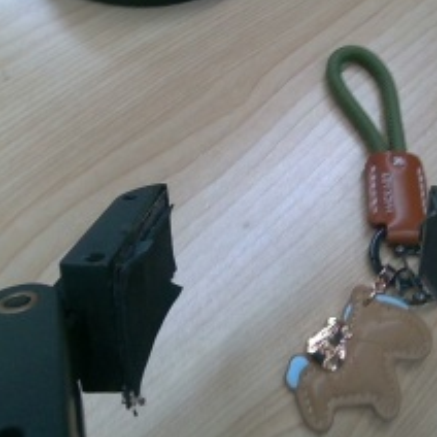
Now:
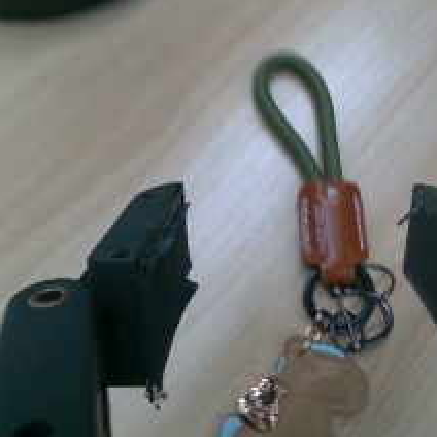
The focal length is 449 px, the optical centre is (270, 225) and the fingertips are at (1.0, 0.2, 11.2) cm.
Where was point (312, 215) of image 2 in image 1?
[379, 180]
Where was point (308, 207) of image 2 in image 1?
[375, 173]
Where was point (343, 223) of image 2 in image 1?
[409, 189]
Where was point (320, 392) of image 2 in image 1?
[384, 339]
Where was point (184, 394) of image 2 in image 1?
[253, 334]
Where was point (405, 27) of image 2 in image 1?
out of view
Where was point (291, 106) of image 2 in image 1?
[359, 90]
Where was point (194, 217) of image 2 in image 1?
[268, 177]
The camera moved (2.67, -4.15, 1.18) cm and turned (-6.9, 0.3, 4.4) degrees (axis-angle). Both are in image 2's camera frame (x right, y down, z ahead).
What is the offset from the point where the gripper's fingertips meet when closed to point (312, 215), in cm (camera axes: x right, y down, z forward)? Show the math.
Same point in image 1: (379, 180)
Lens distortion: small
Without the rotation = (379, 180) rotated by (6.9, -0.3, -4.4) degrees = (373, 116)
Shift in y = 116 − 215 = -99 px
Pixels from centre = 116 − 225 = -109 px
Depth = (focal length × move down − pixels from centre × move ahead) / shift = (449 × (-4.15) − (-109) × 1.18) / (-99) = (-1863.35 − (-128.62)) / (-99) = -1734.73 / (-99) = 17.5 cm
Right of the camera = (x − centre x) × depth / focal length = (312 − 270) × 17.5 / 449 = 1.6 cm
Down from the camera = (y − centre y) × depth / focal length = (215 − 225) × 17.5 / 449 = -0.4 cm
Offset = (right, down, depth) − fingertips = (1.6, -0.4, 17.5) − (1.0, 0.2, 11.2) = (0.6, -0.6, 6.3) cm
Is that point where the fingertips would close? no
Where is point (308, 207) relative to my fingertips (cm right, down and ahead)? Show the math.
Same point in image 1: (375, 173)
Lens distortion: small
Without the rotation = (375, 173) rotated by (6.9, -0.3, -4.4) degrees = (368, 109)
Shift in y = 109 − 207 = -98 px
Pixels from centre = 109 − 225 = -116 px
Depth = (focal length × move down − pixels from centre × move ahead) / shift = (449 × (-4.15) − (-116) × 1.18) / (-98) = (-1863.35 − (-136.88)) / (-98) = -1726.47 / (-98) = 17.6 cm
Right of the camera = (x − centre x) × depth / focal length = (308 − 270) × 17.6 / 449 = 1.5 cm
Down from the camera = (y − centre y) × depth / focal length = (207 − 225) × 17.6 / 449 = -0.7 cm
Offset = (right, down, depth) − fingertips = (1.5, -0.7, 17.6) − (1.0, 0.2, 11.2) = (0.5, -0.9, 6.4) cm
Is that point where the fingertips would close? no
